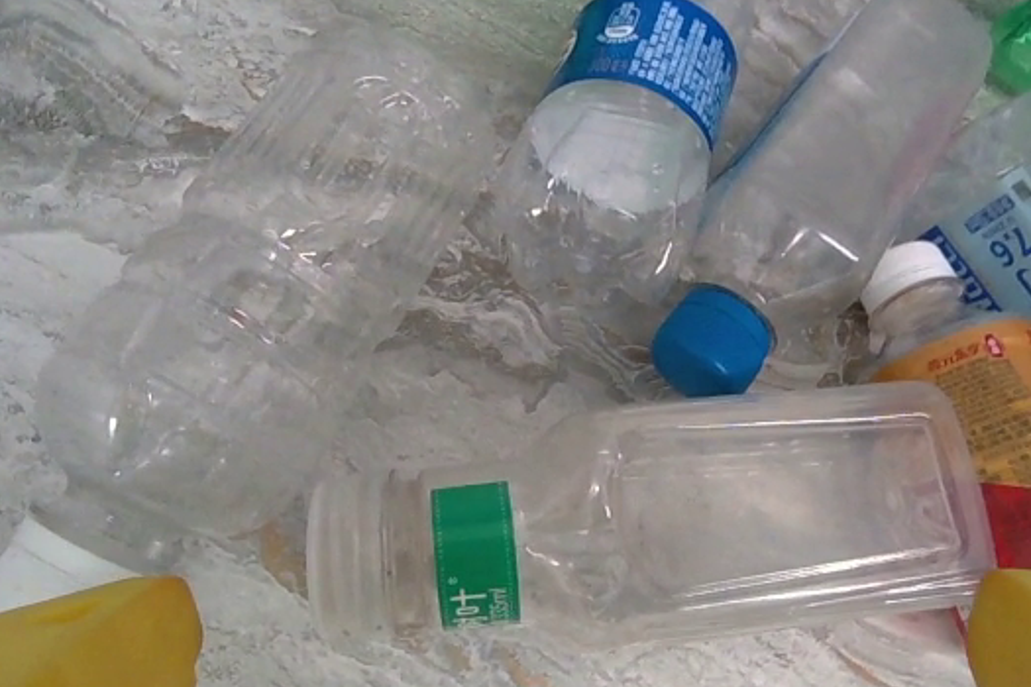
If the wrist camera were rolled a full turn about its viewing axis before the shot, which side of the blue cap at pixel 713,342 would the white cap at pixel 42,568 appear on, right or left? left
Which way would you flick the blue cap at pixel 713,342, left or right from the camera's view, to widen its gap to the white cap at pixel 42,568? right
